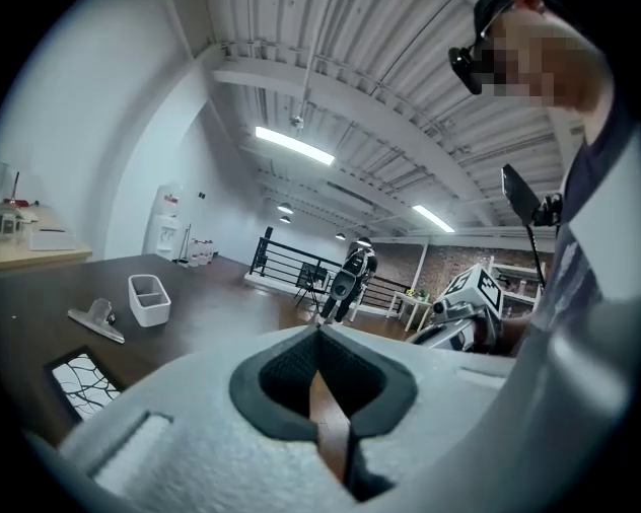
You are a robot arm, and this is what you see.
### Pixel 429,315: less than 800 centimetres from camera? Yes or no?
yes

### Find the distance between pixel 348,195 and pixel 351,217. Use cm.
approx 138 centimetres

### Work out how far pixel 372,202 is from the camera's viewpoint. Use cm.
Around 379 centimetres.

